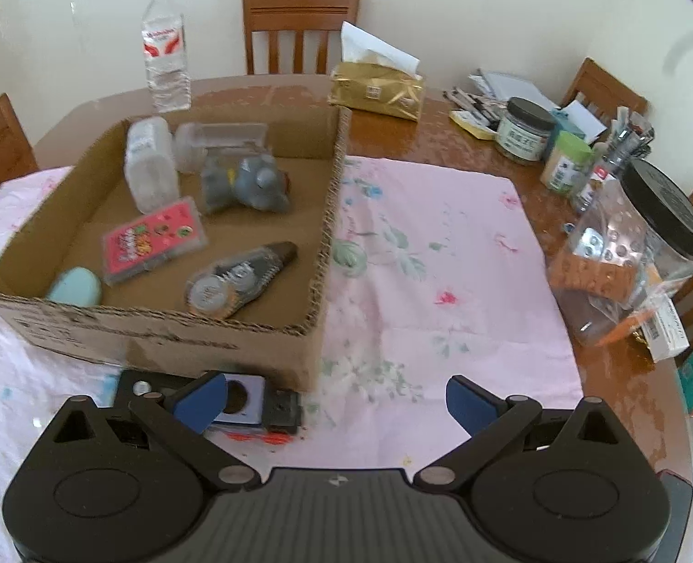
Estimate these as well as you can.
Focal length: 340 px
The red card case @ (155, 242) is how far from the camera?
It's about 23.0 centimetres away.
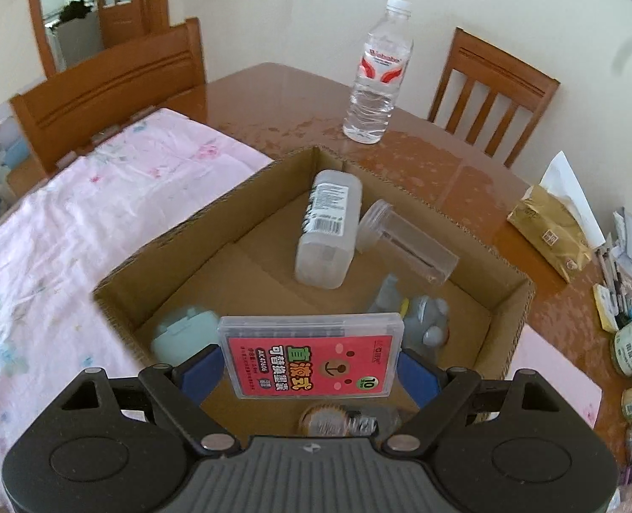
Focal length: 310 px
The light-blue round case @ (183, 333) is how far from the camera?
It's about 20.8 centimetres away.
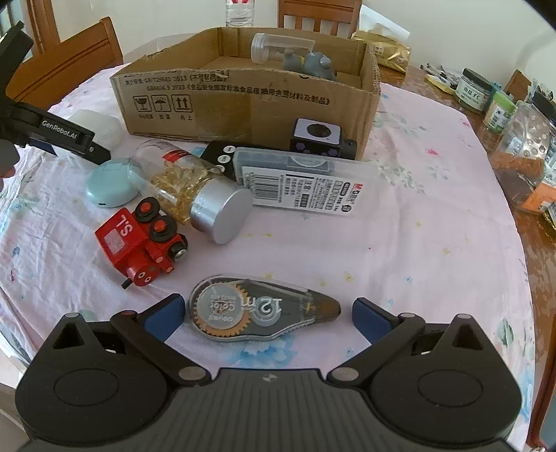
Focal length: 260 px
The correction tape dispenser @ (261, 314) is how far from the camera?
It's about 13.7 centimetres away.
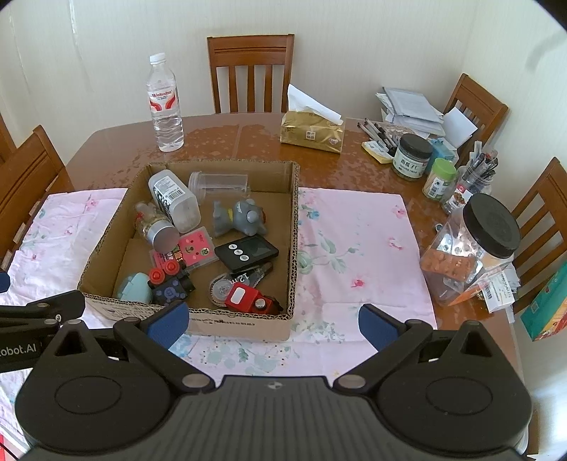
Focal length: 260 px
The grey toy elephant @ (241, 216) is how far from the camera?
It's about 34.3 centimetres away.
